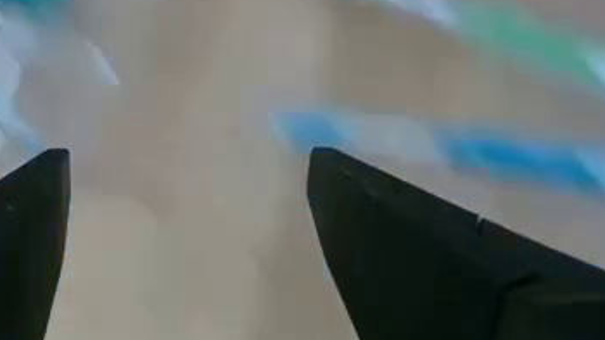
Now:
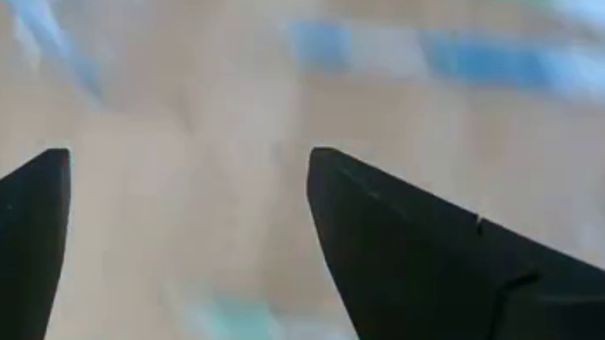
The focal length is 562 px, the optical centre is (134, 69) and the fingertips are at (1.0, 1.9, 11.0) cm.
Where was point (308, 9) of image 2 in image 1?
[305, 86]
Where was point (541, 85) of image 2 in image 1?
[583, 186]
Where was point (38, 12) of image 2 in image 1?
out of view
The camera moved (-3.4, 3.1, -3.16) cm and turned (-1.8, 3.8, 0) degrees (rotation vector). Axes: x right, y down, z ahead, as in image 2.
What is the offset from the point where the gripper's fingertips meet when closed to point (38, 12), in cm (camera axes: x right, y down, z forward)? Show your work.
Match in image 1: out of view, so can't triangulate
Depth ≈ 28.5 cm
Right of the camera = (x − centre x) × depth / focal length = (38 − 134) × 28.5 / 562 = -4.9 cm
Down from the camera = (y − centre y) × depth / focal length = (12 − 69) × 28.5 / 562 = -2.9 cm
Offset = (right, down, depth) − fingertips = (-4.9, -2.9, 28.5) − (1.0, 1.9, 11.0) = (-5.9, -4.8, 17.5) cm
Would closing now pinch that exact spot? no
